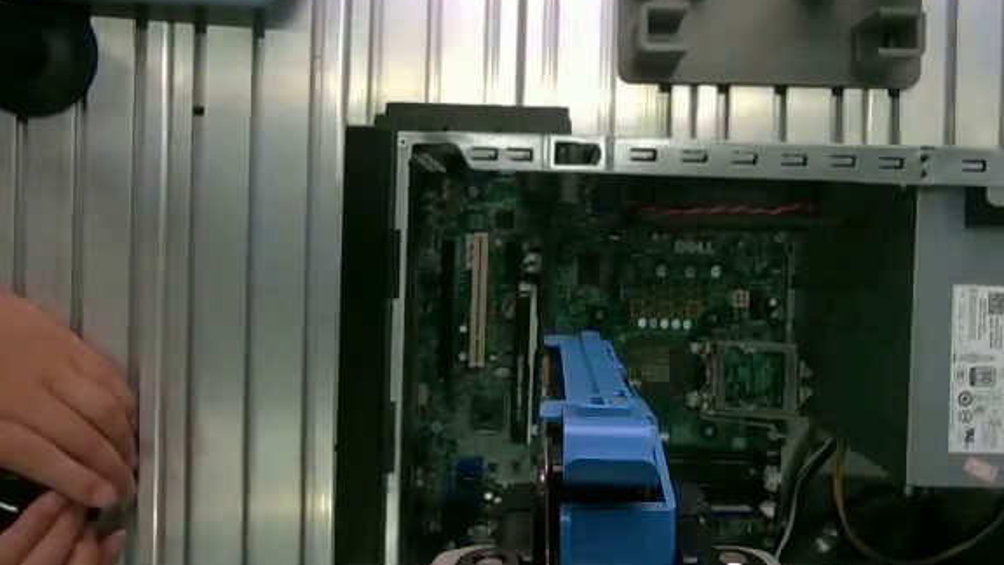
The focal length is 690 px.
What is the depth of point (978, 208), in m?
0.32
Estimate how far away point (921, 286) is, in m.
0.32
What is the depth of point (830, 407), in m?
0.40
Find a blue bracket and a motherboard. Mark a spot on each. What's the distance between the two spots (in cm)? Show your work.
Blue bracket: pixel (617, 522), depth ≈ 12.8 cm
Motherboard: pixel (684, 278), depth ≈ 45.7 cm
Gap across the image ≈ 8.1 cm
Depth gap = 45.7 − 12.8 = 32.9 cm
Total distance = √(gap across the image² + depth gap²) = √(8.1² + 32.9²) = 33.9 cm
